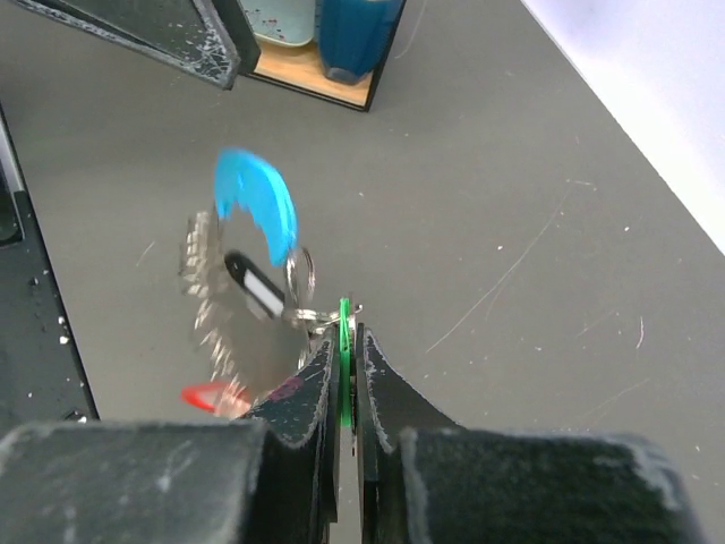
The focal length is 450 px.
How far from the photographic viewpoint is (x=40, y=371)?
12.88 inches

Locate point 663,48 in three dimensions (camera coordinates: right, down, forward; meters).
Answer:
(0.391, -0.296, 0.571)

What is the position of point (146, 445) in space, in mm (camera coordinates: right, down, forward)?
(-16, 13, 33)

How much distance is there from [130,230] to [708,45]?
0.681 m

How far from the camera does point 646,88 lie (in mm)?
603

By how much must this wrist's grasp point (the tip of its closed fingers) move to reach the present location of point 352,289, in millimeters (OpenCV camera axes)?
(-5, -7, 270)

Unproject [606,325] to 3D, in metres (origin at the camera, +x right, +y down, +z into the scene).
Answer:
(0.263, 0.054, 0.475)

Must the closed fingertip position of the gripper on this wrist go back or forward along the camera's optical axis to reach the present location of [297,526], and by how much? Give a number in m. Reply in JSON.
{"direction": "back", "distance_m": 0.100}

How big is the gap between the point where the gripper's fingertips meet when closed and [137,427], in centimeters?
11.6

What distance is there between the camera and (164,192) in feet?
1.355

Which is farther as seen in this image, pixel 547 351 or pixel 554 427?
pixel 547 351

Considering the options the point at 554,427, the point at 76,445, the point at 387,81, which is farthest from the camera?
the point at 387,81

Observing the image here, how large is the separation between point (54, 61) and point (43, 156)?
118mm

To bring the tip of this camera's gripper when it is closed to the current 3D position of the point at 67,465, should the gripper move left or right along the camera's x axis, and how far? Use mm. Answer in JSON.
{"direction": "left", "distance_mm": 18}

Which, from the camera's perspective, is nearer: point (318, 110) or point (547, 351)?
point (547, 351)

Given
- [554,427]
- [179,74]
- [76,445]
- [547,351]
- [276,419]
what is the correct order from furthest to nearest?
[179,74] → [547,351] → [554,427] → [276,419] → [76,445]

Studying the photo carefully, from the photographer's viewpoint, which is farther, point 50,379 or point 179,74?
point 179,74

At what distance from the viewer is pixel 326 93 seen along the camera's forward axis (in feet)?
1.637

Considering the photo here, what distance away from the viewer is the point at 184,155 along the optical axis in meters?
0.433

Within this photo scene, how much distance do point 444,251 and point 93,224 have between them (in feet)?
1.083

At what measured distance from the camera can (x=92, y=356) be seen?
0.342 metres

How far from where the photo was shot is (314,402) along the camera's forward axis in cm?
8.5

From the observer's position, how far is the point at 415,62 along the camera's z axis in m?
0.572

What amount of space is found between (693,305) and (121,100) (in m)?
0.673

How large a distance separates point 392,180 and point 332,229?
95 millimetres

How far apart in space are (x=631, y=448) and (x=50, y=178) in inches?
18.79

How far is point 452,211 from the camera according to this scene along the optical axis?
0.487m
